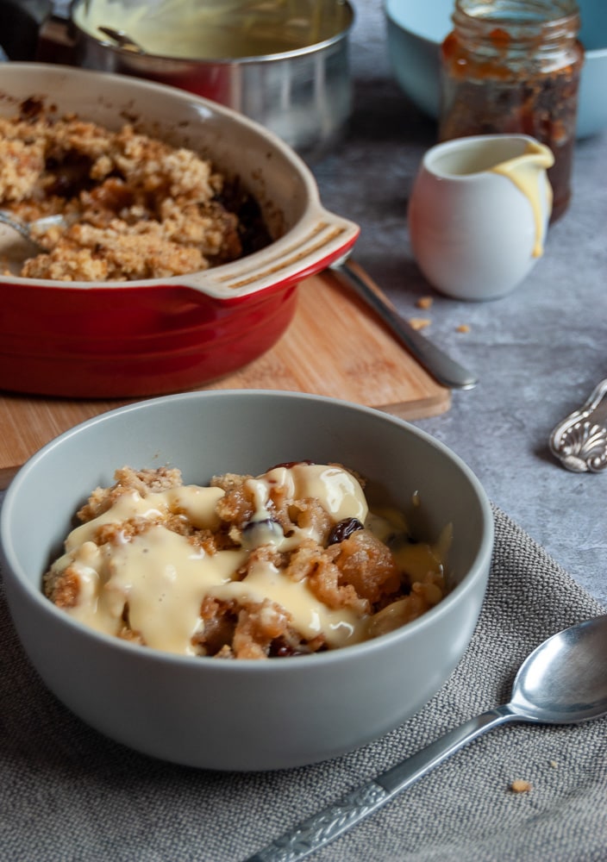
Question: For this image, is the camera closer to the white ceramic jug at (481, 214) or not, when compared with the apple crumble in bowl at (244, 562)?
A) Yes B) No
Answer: B

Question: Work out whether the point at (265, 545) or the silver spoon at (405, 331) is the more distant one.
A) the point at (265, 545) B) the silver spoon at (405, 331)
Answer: B

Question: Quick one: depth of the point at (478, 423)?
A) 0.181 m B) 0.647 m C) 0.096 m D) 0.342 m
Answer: B

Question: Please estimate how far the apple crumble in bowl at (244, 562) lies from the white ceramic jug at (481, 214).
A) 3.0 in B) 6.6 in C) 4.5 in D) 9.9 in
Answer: D

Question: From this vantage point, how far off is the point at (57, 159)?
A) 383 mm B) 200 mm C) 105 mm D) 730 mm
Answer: D

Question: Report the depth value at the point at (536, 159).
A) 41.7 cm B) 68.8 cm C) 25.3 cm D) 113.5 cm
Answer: B

